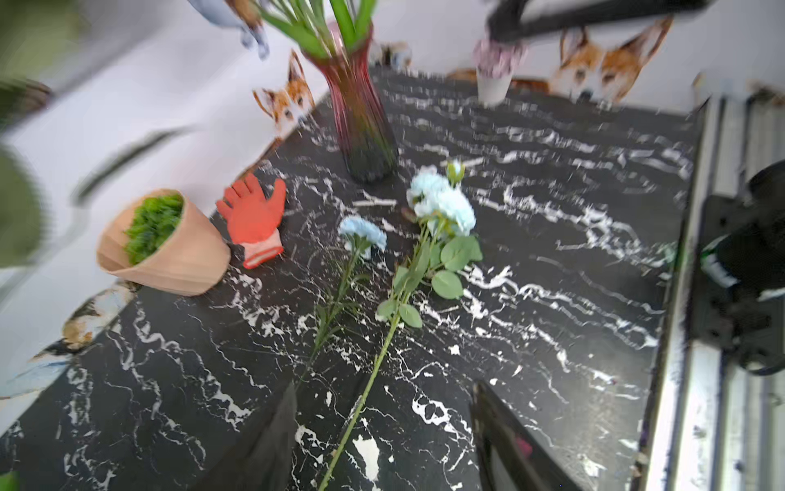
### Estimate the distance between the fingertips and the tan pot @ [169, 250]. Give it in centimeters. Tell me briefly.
Approximately 39.7 centimetres.

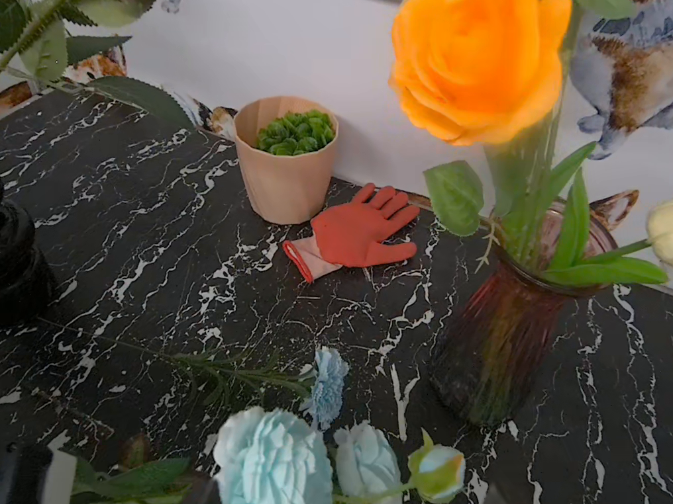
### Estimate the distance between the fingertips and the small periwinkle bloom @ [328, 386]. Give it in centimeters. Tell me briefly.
Approximately 33.5 centimetres.

